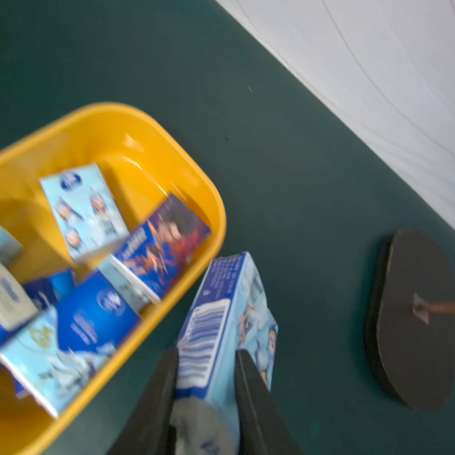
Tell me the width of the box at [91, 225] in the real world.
5.4 cm

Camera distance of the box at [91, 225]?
24.0 cm

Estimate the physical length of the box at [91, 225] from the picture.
8.0 cm

